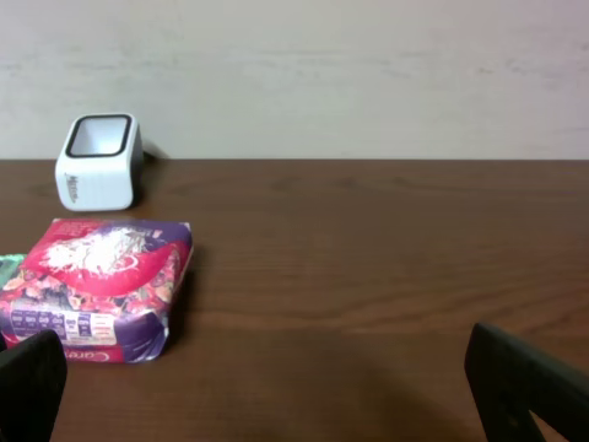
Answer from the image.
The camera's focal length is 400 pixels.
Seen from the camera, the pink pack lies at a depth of 28 cm.
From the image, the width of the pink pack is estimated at 12 cm.
